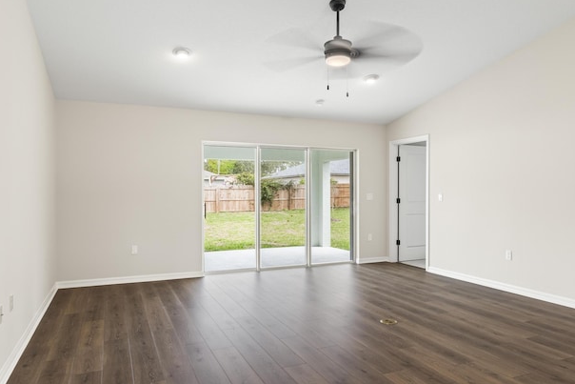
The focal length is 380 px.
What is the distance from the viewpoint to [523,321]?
11.9 ft

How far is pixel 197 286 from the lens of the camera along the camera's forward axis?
5.09 metres

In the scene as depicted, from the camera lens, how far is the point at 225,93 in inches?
206

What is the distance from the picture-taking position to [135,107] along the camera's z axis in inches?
212

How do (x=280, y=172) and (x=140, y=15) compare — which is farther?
(x=280, y=172)

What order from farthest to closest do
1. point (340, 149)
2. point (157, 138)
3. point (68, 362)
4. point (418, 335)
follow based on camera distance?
point (340, 149) > point (157, 138) > point (418, 335) > point (68, 362)

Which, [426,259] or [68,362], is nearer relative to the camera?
[68,362]

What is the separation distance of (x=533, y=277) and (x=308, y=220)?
10.8 ft

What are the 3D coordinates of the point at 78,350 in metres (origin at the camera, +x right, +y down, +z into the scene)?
(-1.66, 1.25, 2.98)

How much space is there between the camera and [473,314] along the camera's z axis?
12.6 feet

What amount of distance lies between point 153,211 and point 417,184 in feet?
15.4

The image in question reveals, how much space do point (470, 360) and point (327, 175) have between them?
428cm

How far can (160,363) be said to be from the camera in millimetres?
2718

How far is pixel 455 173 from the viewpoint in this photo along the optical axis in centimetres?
554

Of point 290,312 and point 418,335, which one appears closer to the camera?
point 418,335

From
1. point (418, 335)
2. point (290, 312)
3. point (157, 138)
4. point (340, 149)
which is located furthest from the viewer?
point (340, 149)

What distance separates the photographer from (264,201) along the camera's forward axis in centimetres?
620

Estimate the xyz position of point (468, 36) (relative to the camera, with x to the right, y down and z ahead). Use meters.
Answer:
(2.02, -1.73, 4.20)

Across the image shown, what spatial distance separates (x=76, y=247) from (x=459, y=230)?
536 cm

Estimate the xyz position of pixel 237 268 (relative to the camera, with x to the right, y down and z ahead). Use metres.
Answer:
(-0.80, 1.22, 6.03)

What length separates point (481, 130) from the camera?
5132 millimetres

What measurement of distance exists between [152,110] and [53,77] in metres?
1.30

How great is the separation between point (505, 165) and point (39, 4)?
17.5ft
